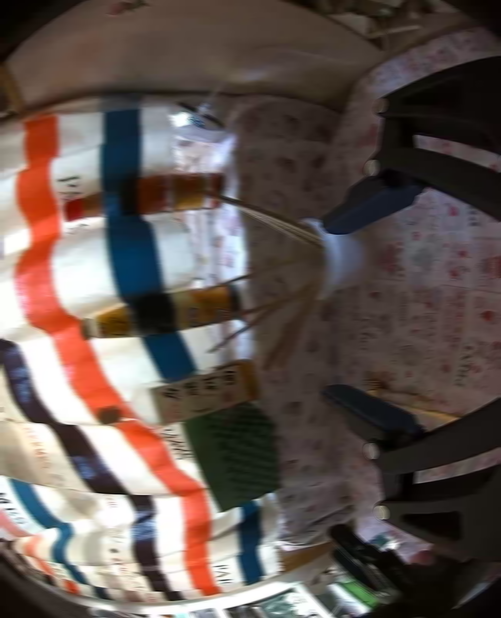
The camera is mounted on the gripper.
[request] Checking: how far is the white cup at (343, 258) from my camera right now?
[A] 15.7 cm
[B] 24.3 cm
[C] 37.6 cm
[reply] B
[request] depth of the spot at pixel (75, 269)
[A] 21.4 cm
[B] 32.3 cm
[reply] A
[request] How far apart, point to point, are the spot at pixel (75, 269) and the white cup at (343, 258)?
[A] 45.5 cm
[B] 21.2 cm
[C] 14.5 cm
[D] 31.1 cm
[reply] D
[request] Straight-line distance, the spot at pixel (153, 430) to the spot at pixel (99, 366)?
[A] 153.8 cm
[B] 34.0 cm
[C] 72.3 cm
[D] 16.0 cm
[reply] D
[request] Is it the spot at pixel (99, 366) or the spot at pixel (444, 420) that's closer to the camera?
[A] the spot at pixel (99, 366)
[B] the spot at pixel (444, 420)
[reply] B
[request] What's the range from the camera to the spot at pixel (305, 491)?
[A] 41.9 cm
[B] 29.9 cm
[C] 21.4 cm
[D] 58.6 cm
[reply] A
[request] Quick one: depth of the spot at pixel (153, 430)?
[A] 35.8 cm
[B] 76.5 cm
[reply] A
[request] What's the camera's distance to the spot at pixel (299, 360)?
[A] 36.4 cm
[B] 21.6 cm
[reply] A
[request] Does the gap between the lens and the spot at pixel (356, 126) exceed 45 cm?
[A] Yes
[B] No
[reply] B
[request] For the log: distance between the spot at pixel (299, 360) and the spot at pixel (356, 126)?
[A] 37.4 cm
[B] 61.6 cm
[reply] A
